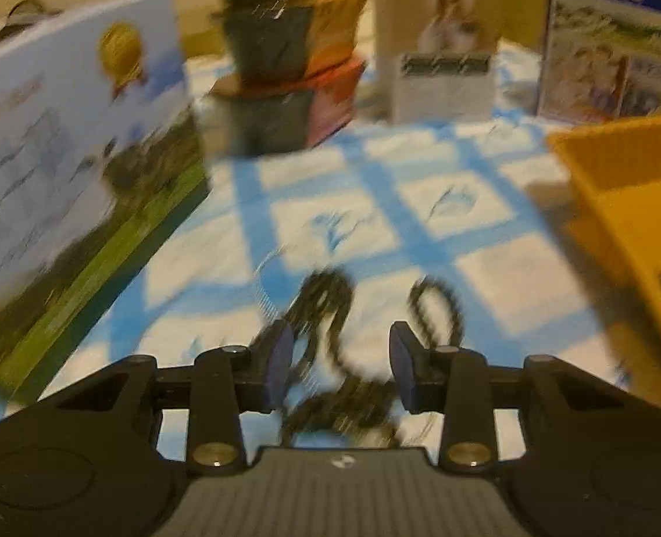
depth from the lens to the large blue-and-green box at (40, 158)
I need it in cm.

About 21.6 cm.

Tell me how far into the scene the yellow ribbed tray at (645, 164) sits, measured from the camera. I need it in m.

Somewhere near 0.347 m.

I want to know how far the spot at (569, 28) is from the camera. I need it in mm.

Around 423 mm.

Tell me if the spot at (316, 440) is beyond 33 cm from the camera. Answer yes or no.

no

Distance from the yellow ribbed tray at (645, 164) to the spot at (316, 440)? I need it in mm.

Estimated: 401 mm.

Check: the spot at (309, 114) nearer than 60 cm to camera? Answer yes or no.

yes

